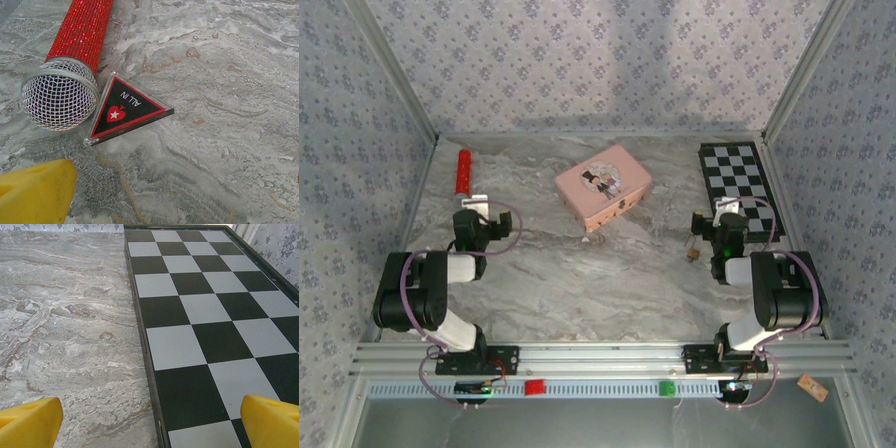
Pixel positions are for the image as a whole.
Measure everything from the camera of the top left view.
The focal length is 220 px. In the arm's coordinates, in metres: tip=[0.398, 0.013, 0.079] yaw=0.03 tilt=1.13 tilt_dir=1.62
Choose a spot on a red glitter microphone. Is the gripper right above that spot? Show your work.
Red glitter microphone: at (83, 13)
Spot straight below the gripper: (190, 204)
Error right in the picture ~ -0.096 m
Error up in the picture ~ 0.151 m
Picture right, in the arm's axes = (cos(yaw), sin(yaw)) = (cos(0.03), sin(0.03)) = (1.000, 0.030)
Picture up, in the arm's axes = (-sin(yaw), cos(yaw)) = (-0.030, 1.000)
Move = error right * picture right + error up * picture up = -0.096 * (1.000, 0.030) + 0.151 * (-0.030, 1.000) = (-0.101, 0.148) m
Goal = tip + move = (0.398, 0.013) + (-0.101, 0.148) = (0.297, 0.161) m
Distance to move = sqrt((-0.101)**2 + 0.148**2) = 0.179 m
Lined up (within 0.02 m)? 0.179 >= 0.02, so no
